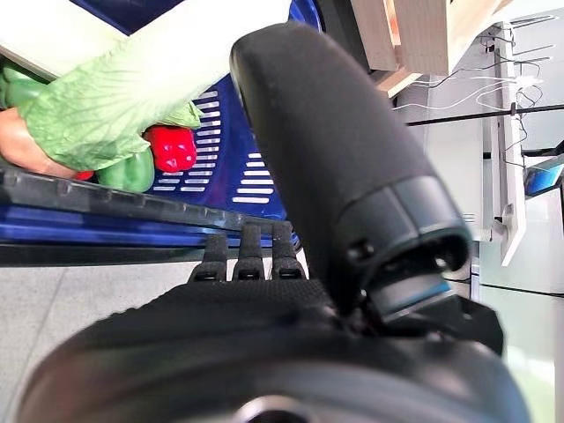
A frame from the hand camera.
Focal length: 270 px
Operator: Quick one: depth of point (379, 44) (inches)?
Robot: Maybe 12.7 in.
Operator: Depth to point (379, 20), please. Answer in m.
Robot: The camera is 0.292 m from point (379, 20).
